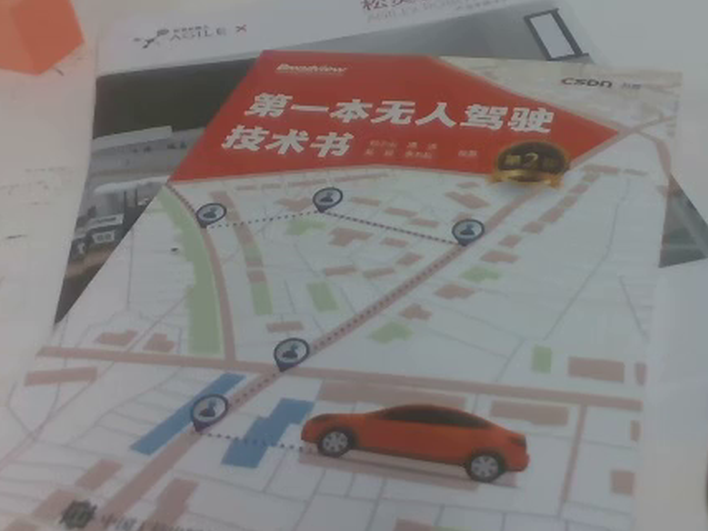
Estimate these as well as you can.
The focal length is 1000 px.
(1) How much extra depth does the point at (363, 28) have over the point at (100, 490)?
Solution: about 0.212 m
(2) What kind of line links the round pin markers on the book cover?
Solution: A dotted line links them.
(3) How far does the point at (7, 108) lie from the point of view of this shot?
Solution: about 0.465 m
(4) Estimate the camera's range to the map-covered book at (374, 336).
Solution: about 0.300 m
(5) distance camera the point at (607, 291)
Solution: about 0.308 m
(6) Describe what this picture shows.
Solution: A Chinese-language book with an illustrated cover lies on top of an AgileX brochure on a white surface, with part of an orange object in the top left corner.
